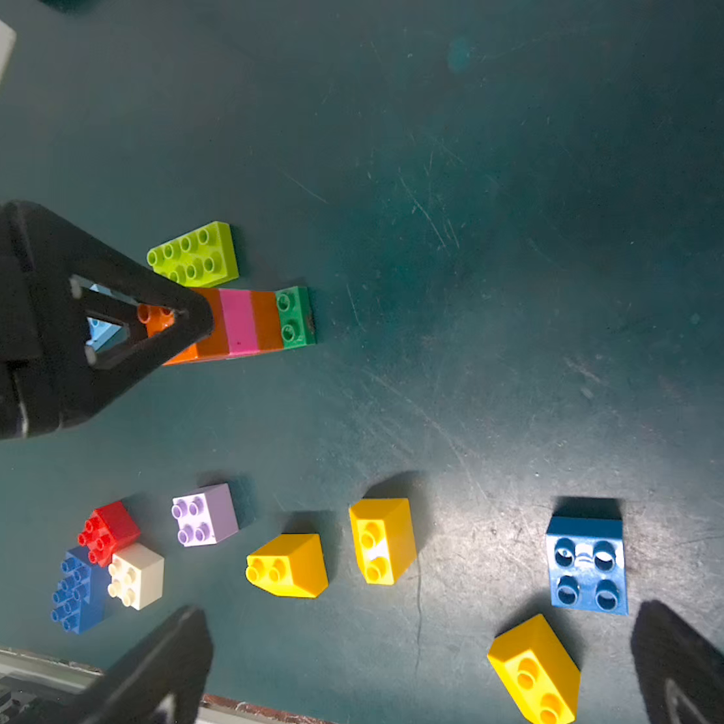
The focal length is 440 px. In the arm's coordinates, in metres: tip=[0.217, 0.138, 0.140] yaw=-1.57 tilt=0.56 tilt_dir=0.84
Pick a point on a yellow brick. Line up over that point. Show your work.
Yellow brick: at (534, 666)
Going straight down, the gripper lands at: (527, 470)
Gap right in the picture ~ 0.011 m
Gap up in the picture ~ -0.075 m
Picture right, in the arm's axes = (cos(yaw), sin(yaw)) = (cos(-1.57), sin(-1.57)) = (0.001, -1.000)
Picture up, in the arm's axes = (-sin(yaw), cos(yaw)) = (1.000, 0.001)
Move = gap right * picture right + gap up * picture up = 0.011 * (0.001, -1.000) + (-0.075) * (1.000, 0.001) = (-0.075, -0.011) m
Target = tip + move = (0.217, 0.138) + (-0.075, -0.011) = (0.142, 0.127) m
Length of the move = sqrt((-0.075)**2 + (-0.011)**2) = 0.076 m
Already lined up (within 0.02 m)? 0.076 >= 0.02, so no
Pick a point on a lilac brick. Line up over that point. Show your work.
Lilac brick: at (204, 514)
Going straight down, the gripper lands at: (527, 470)
Gap right in the picture ~ -0.200 m
Gap up in the picture ~ -0.048 m
Picture right, in the arm's axes = (cos(yaw), sin(yaw)) = (cos(-1.57), sin(-1.57)) = (0.001, -1.000)
Picture up, in the arm's axes = (-sin(yaw), cos(yaw)) = (1.000, 0.001)
Move = gap right * picture right + gap up * picture up = -0.200 * (0.001, -1.000) + (-0.048) * (1.000, 0.001) = (-0.048, 0.200) m
Target = tip + move = (0.217, 0.138) + (-0.048, 0.200) = (0.169, 0.338) m
Length of the move = sqrt((-0.048)**2 + 0.200**2) = 0.206 m
Already lined up (within 0.02 m)? 0.206 >= 0.02, so no
